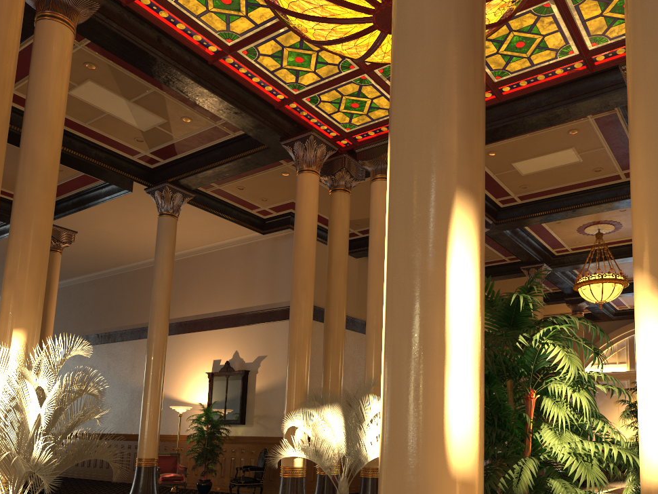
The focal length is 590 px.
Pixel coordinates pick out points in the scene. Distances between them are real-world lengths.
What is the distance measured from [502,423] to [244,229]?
12.9 meters

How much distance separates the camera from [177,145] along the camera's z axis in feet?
35.1

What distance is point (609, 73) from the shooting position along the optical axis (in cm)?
802

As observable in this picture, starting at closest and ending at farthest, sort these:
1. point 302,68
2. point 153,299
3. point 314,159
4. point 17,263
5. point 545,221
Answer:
point 17,263 < point 302,68 < point 314,159 < point 153,299 < point 545,221

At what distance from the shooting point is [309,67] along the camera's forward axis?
8.39 metres

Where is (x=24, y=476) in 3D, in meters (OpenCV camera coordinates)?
(-2.35, 1.78, 4.52)

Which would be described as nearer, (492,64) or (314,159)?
(492,64)

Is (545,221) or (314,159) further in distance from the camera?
(545,221)

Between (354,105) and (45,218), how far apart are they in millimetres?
4813

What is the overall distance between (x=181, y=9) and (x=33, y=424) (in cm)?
507

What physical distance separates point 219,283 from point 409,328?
45.9 ft

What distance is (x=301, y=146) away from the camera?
944 cm

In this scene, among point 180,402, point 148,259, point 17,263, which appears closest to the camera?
point 17,263

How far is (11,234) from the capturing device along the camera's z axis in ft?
19.0

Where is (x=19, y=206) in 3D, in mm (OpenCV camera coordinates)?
(-2874, -344, 5846)

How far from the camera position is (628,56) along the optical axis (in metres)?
1.80

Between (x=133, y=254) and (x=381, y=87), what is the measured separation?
35.5 ft

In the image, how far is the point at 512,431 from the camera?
230 cm

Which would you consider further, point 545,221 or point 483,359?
point 545,221

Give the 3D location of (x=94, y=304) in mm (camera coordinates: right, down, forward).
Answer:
(-7280, 1830, 18925)

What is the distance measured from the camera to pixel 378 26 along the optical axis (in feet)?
21.7

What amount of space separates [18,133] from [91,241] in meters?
6.67

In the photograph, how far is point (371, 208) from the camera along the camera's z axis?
31.1 feet
